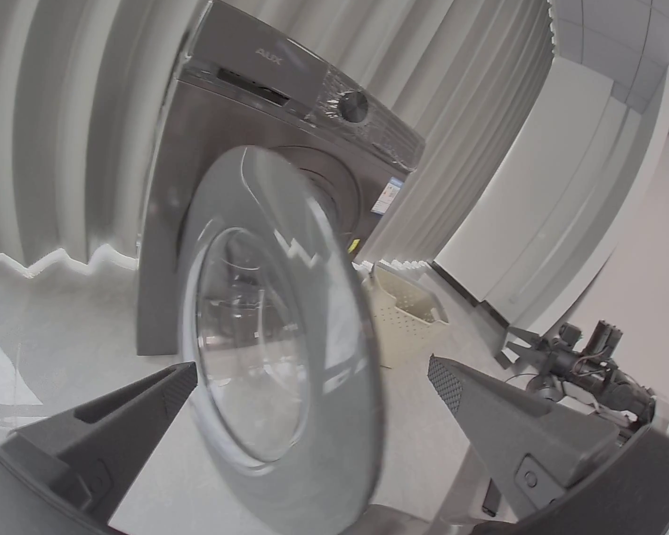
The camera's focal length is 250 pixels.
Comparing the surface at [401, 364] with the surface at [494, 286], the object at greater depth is the surface at [494, 286].
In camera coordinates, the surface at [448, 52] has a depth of 873 mm.
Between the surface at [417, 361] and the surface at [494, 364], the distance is 993 mm.
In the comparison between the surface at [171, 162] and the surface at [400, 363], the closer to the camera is the surface at [171, 162].
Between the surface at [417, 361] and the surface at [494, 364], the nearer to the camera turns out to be the surface at [417, 361].
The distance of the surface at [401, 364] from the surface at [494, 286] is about 2033 mm.
